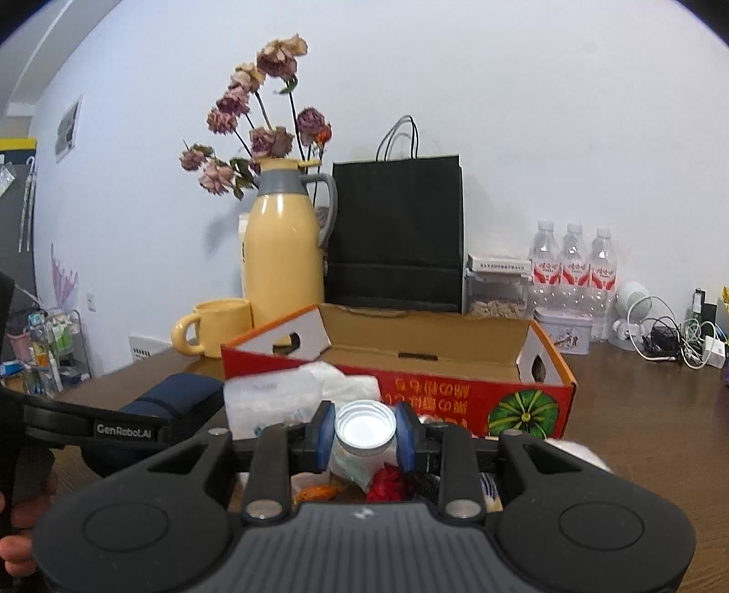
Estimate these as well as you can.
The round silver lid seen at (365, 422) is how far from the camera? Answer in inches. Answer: That's 5.1 inches.
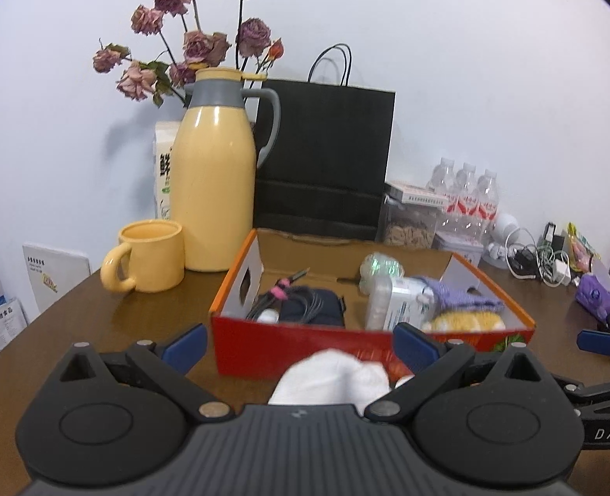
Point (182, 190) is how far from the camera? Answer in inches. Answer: That's 15.5 inches.
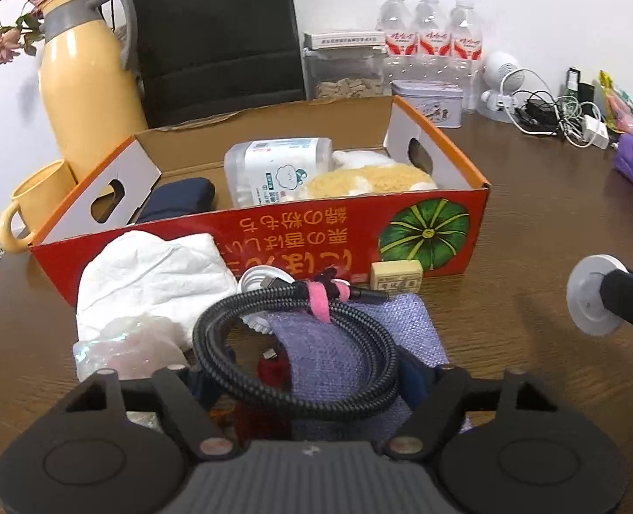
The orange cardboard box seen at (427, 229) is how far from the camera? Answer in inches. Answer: That's 7.3 inches.
